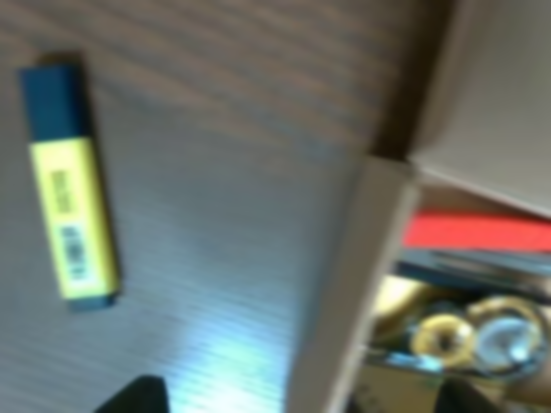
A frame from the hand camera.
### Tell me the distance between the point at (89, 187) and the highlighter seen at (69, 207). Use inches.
0.5

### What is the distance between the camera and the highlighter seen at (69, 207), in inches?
9.9

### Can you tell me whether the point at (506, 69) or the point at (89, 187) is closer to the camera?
point at (506, 69)

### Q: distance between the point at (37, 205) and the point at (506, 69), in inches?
8.6

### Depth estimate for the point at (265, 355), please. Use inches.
11.0

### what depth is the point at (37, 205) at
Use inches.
10.6

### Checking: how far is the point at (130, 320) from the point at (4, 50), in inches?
5.6

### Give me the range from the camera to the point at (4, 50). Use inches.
10.1

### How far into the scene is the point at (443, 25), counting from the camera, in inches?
9.9

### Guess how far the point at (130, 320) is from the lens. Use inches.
10.9

